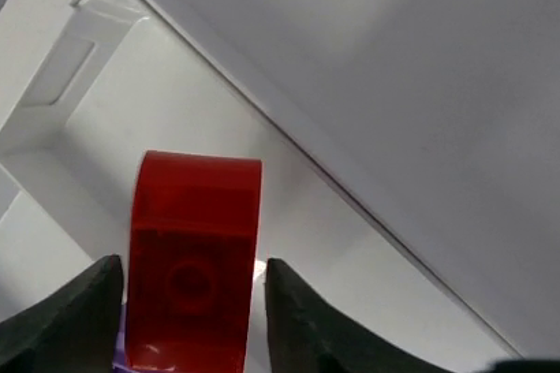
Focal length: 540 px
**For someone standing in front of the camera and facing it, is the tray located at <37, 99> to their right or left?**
right

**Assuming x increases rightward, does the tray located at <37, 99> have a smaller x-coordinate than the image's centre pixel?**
yes

